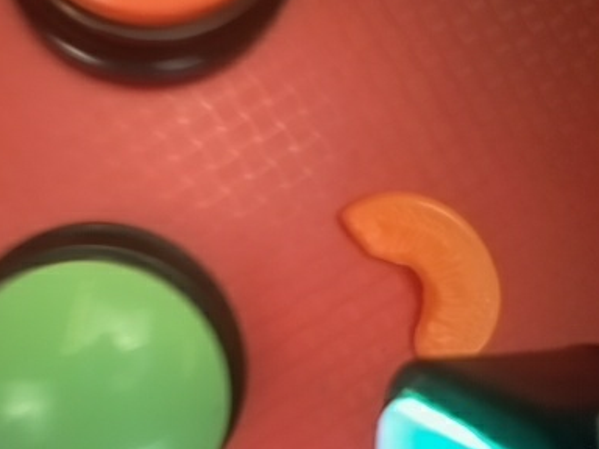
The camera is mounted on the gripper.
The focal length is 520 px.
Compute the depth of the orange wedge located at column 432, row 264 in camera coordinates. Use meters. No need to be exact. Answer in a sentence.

The z-distance from the camera to the orange wedge located at column 432, row 264 is 0.16 meters.

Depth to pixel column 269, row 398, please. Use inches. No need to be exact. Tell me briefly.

Pixel column 269, row 398 is at a depth of 6 inches.

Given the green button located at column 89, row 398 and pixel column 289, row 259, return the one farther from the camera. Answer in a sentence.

Checking the green button located at column 89, row 398 against pixel column 289, row 259, the farther from the camera turns out to be pixel column 289, row 259.

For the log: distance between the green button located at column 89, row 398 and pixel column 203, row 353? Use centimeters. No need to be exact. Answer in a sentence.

distance from the green button located at column 89, row 398 to pixel column 203, row 353 is roughly 3 centimeters

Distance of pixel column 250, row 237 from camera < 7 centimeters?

no

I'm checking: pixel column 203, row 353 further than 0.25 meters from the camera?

no

